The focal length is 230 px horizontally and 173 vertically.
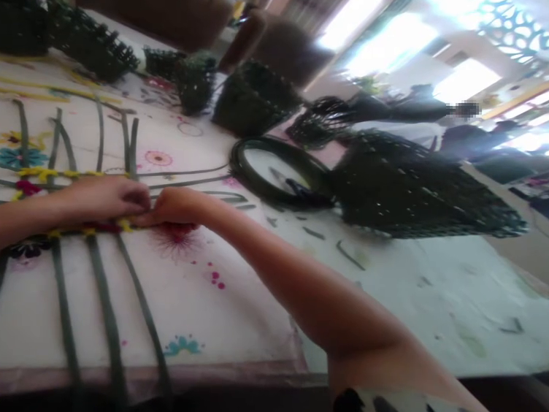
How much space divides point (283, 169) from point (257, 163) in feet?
0.240

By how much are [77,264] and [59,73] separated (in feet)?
1.819

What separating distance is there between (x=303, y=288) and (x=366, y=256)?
1.130ft

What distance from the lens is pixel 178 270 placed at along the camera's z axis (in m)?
0.269

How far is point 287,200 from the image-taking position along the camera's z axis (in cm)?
51.2

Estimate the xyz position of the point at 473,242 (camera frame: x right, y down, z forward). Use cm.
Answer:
(62.0, 15.2, 101.2)

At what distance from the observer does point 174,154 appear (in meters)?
0.403

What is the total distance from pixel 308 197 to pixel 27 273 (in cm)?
50.0

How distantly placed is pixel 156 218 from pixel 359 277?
1.277 feet

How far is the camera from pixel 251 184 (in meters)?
0.470

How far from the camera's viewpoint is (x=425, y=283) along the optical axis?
60.5 cm

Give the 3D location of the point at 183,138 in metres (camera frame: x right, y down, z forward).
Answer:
(-0.194, -0.197, 0.456)

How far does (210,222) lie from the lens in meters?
0.241

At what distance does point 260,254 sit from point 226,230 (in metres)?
0.045

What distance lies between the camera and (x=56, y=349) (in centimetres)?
15.2

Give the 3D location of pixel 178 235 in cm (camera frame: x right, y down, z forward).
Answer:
(-12.6, 5.4, 28.8)

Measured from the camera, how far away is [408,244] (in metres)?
0.705

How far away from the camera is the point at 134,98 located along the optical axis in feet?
1.517
